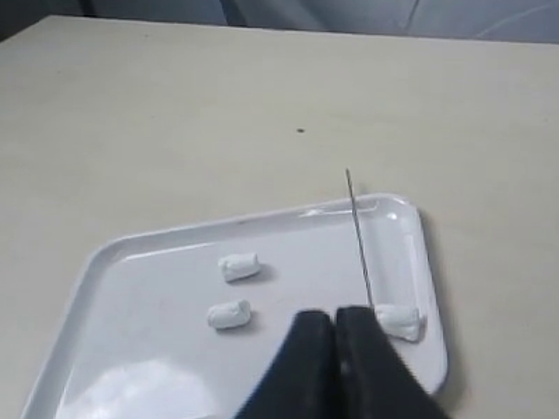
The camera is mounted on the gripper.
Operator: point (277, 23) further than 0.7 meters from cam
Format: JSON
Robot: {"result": true}
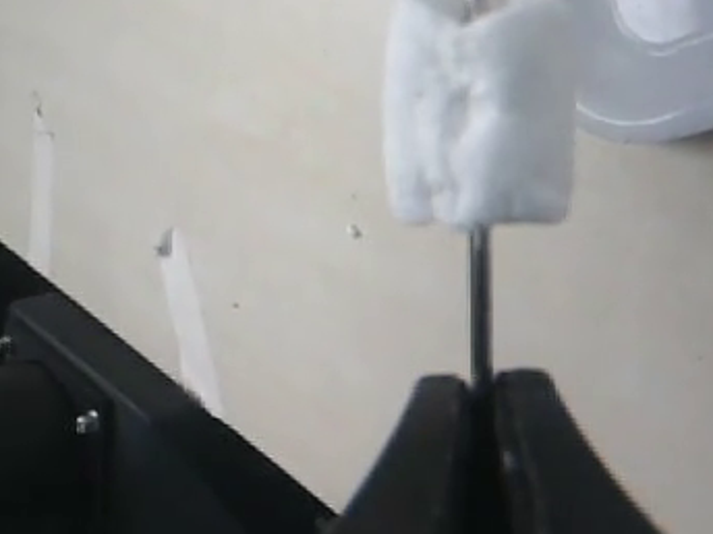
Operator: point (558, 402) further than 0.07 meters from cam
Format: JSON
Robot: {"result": true}
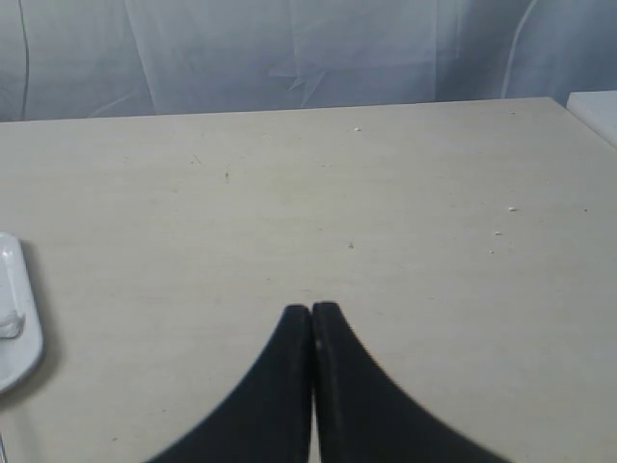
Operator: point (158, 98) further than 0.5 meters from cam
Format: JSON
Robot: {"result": true}
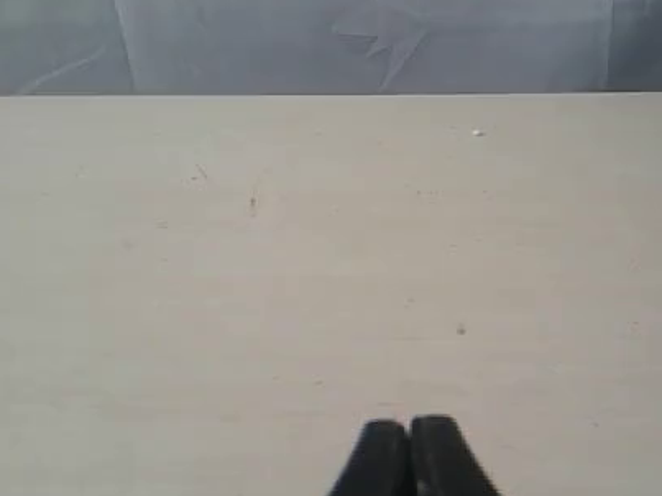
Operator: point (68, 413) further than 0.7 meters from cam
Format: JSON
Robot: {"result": false}
